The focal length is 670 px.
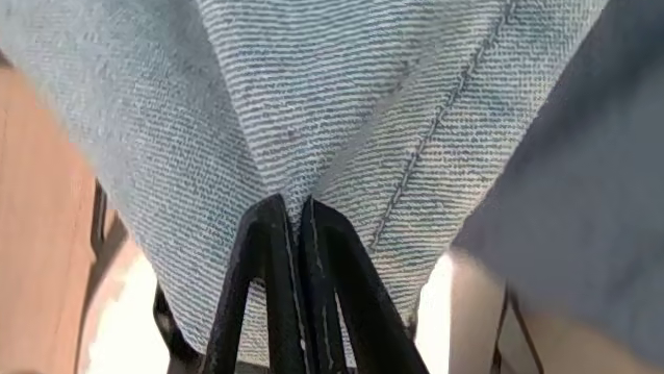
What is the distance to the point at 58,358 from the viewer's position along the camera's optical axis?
4.624 ft

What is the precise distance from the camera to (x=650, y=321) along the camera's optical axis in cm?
32.2

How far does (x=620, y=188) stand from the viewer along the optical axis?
0.937 ft

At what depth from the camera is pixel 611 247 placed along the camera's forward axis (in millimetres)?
304

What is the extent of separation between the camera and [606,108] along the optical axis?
0.27 metres

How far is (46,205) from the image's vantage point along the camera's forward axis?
1.30 meters

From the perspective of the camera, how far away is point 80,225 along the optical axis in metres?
1.28

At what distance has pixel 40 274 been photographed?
1356mm

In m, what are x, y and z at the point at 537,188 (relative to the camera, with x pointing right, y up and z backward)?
(0.086, -0.001, -0.302)

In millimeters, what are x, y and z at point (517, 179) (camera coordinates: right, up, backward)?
(78, 2, -302)

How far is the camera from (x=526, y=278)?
0.34 m
